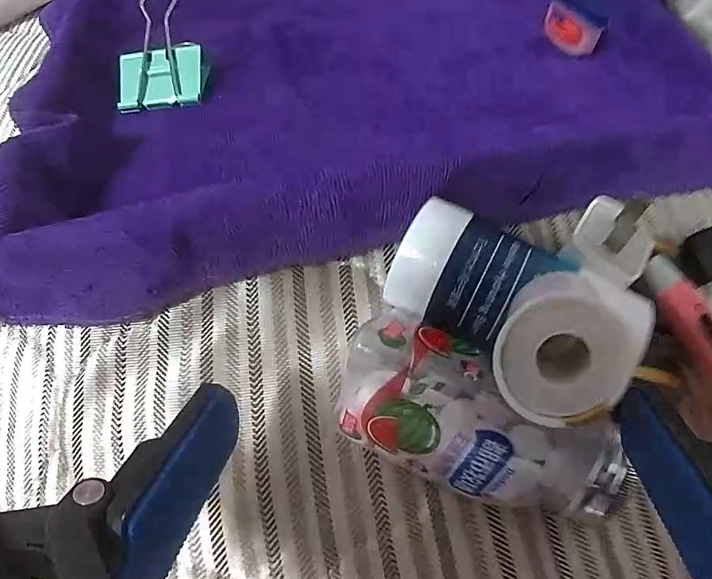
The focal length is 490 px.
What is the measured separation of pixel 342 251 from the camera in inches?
6.33

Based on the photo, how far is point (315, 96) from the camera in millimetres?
200

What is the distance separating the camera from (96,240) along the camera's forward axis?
5.12 inches

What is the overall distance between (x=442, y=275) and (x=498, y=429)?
0.044 metres

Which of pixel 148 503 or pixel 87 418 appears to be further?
pixel 87 418

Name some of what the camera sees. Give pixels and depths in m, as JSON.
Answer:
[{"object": "candy bottle", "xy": [477, 440], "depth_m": 0.107}, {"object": "purple towel", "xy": [357, 84], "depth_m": 0.204}]

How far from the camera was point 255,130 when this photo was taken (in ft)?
0.624

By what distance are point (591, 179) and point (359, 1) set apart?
6.69 inches

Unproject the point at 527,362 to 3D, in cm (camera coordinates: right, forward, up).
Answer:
(3.7, 10.0, -1.6)

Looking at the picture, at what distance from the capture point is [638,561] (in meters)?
0.113

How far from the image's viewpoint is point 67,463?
0.432ft

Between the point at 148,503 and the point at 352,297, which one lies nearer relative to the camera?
the point at 148,503

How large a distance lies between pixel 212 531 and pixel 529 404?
0.095 m

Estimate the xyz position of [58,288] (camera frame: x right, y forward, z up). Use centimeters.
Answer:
(-9.9, 13.9, -0.1)

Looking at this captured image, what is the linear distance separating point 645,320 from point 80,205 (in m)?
0.196

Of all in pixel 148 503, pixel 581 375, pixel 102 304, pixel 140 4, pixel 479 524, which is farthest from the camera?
pixel 140 4

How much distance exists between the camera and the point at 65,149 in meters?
0.155

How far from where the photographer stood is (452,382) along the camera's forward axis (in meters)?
0.109
